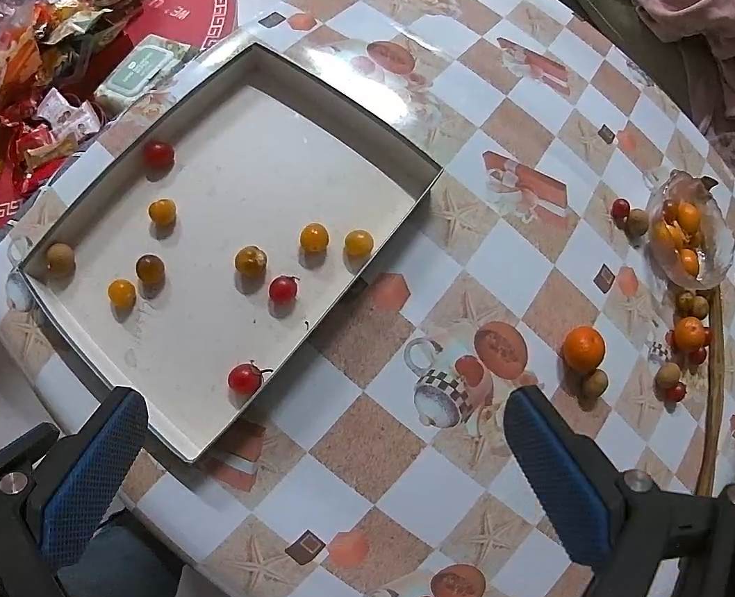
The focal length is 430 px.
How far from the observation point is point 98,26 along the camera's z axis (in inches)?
19.14

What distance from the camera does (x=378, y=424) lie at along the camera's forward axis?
31.3 cm

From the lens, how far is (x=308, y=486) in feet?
0.968

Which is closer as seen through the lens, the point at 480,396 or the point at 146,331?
the point at 146,331

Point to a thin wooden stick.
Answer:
(711,419)

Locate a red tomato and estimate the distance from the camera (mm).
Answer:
(245, 377), 284 mm

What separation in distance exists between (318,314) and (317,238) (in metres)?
0.057

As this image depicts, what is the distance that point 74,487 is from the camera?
6.8 cm

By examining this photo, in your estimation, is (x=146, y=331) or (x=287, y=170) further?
(x=287, y=170)

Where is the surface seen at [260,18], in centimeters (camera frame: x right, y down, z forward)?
(-10.9, -30.0, 37.6)

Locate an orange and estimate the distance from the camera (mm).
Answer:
[583,348], 320 mm

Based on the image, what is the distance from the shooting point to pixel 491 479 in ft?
1.035

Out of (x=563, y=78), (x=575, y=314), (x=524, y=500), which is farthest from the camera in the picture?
(x=563, y=78)

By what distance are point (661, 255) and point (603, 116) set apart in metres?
0.176

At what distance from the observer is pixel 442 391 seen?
32.5cm

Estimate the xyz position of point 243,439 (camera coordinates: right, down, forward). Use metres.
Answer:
(-0.089, 0.105, 0.295)

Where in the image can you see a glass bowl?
[713, 268]

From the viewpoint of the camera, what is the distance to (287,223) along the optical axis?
330 mm

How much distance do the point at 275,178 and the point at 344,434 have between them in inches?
8.29

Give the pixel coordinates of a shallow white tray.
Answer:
(189, 448)

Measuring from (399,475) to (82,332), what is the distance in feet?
0.892

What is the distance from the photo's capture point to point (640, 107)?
42.9cm
